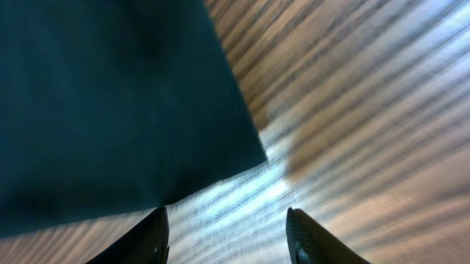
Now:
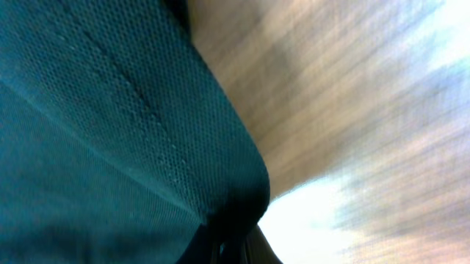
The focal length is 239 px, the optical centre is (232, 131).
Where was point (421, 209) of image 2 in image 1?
[341, 152]
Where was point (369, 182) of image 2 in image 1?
[297, 130]
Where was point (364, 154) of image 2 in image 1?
[288, 104]
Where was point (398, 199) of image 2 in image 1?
[322, 144]
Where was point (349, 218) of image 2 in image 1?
[287, 168]
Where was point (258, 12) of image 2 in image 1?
out of view
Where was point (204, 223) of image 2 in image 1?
on the gripper
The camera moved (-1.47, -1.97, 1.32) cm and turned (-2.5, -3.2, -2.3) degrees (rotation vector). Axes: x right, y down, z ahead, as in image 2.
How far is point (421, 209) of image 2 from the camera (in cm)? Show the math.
Match in image 1: (341, 152)
Lens distortion: small
Corrected for the turn = (341, 152) rotated by (2.5, 3.2, 2.3) degrees = (356, 147)
Shift in x = 356 - 421 = -65 px
Pixels from centre = 356 - 232 = 124 px
Depth = (focal length * move right - pixels from centre * move ahead) / shift = (239 * (-1.47) - 124 * 1.32) / (-65) = (-351.33 - 163.68) / (-65) = -515.01 / (-65) = 7.9 cm
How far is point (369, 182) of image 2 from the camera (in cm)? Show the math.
Match in image 1: (297, 130)
Lens distortion: small
Corrected for the turn = (297, 130) rotated by (2.5, 3.2, 2.3) degrees = (312, 122)
Shift in y = 122 - 182 = -60 px
Pixels from centre = 122 - 131 = -9 px
Depth = (focal length * move down - pixels from centre * move ahead) / shift = (239 * (-1.97) - (-9) * 1.32) / (-60) = (-470.83 - (-11.88)) / (-60) = -458.95 / (-60) = 7.6 cm
